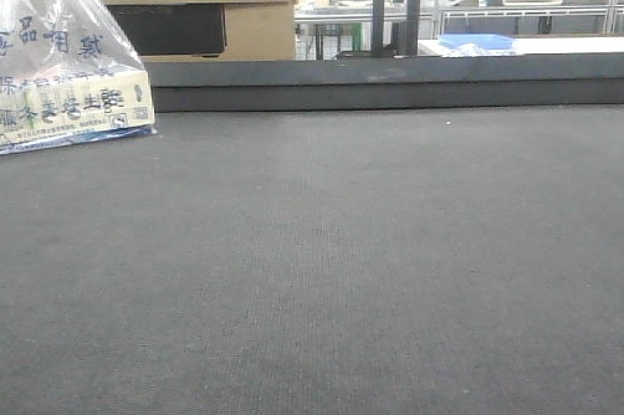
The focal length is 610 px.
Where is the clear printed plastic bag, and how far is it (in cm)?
(25, 81), 76.6 cm
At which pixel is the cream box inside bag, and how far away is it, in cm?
(50, 112), 79.4 cm
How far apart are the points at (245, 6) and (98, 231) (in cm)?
60.6
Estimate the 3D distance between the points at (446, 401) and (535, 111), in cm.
78.1
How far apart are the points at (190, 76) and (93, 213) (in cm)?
49.3
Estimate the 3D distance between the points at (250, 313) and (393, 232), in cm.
17.6
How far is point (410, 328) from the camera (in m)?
0.370
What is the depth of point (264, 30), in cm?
99.7
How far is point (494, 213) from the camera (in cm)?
55.1
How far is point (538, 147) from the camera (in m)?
0.753
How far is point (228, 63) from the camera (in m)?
1.000
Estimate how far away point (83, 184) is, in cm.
65.2
